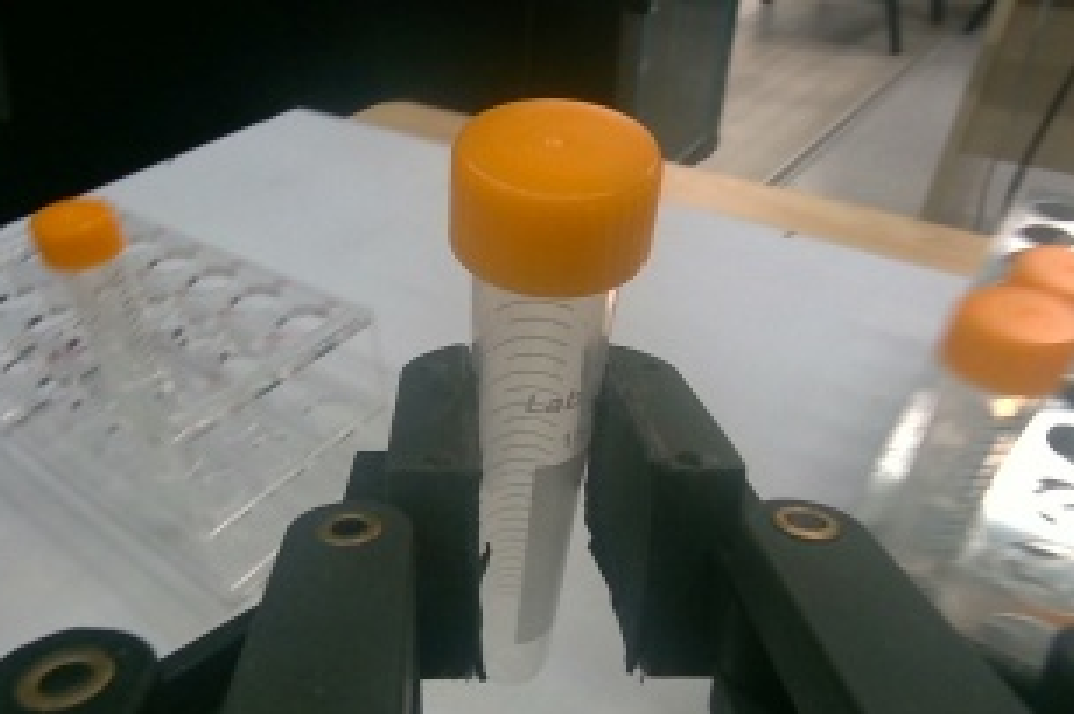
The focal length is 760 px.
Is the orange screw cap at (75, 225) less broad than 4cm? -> yes
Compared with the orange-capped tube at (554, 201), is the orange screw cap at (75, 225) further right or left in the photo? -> left
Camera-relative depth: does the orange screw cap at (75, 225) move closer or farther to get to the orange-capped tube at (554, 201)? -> closer
